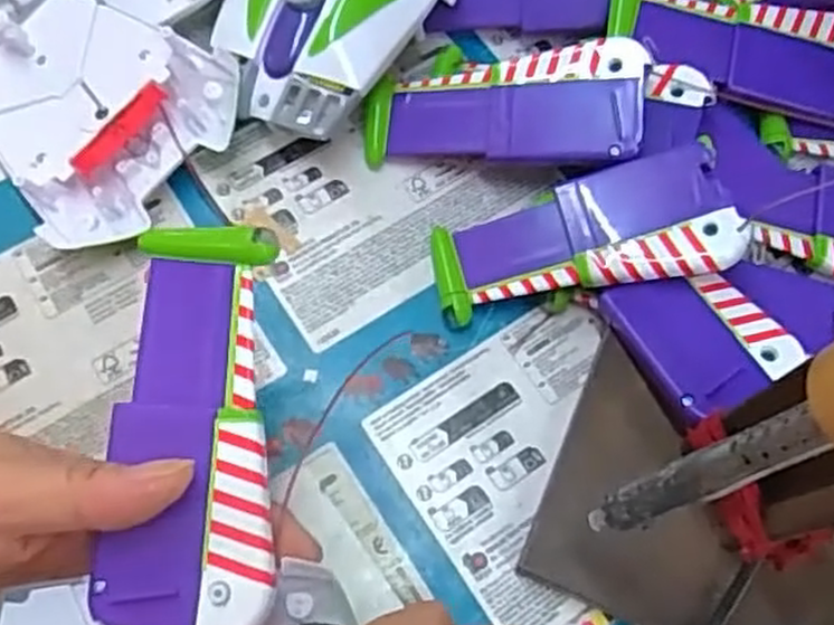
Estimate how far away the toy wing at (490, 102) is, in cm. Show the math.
Edge pixels: (365, 105), (644, 100)
True size ≈ 11.9 cm
Apparent size = √((644 − 365)² + (105 − 100)²) = 279 px
Focal length ≈ 850 px
Distance from the camera = focal length × true size / apparent size = 850 × 11.9 / 279 = 36.3 cm
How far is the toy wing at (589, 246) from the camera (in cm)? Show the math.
Edge pixels: (436, 284), (747, 217)
True size ≈ 12.8 cm
Apparent size = √((747 − 436)² + (284 − 217)²) = 318 px
Distance from the camera = focal length × true size / apparent size = 850 × 12.8 / 318 = 34.2 cm
